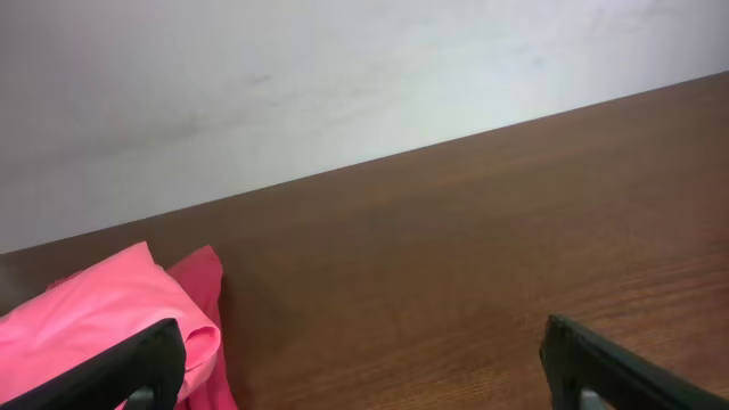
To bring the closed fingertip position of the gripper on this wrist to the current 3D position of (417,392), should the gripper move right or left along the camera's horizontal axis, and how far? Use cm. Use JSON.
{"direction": "right", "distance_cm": 3.8}

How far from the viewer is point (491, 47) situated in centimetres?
58.3

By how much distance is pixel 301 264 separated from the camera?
0.419 m

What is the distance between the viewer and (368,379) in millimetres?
277

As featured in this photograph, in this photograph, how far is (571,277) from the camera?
0.326m

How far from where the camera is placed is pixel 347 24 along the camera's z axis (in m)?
0.533

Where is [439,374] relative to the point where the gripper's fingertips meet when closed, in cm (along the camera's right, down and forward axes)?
(5.5, 9.0, 17.6)

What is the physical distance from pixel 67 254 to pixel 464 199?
58.8cm

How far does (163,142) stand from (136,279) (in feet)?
1.095

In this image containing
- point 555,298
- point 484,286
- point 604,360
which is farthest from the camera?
point 484,286

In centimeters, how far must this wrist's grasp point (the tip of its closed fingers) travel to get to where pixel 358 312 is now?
25.2

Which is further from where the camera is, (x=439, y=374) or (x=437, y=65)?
(x=437, y=65)

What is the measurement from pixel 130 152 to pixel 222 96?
0.169 meters

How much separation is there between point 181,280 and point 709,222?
0.521 m

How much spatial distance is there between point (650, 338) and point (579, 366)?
0.816ft

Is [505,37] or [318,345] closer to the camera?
[318,345]

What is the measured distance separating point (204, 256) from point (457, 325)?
0.932ft

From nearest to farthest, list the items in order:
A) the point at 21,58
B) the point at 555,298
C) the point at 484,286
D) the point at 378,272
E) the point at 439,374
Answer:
the point at 439,374 → the point at 555,298 → the point at 484,286 → the point at 378,272 → the point at 21,58

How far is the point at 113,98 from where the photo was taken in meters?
0.526

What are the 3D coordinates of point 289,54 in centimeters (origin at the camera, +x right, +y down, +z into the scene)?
(-11.1, -22.2, 53.9)

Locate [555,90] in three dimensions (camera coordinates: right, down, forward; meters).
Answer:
(0.327, -0.199, 0.634)

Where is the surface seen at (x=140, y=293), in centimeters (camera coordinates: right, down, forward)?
(-17.4, 6.7, 28.3)

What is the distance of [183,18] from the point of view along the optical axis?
0.497 m

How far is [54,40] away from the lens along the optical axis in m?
0.485

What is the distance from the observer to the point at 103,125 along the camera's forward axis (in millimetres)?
540

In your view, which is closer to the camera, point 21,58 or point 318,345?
point 318,345

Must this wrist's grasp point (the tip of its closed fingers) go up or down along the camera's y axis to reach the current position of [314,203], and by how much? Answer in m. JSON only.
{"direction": "up", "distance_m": 0.038}
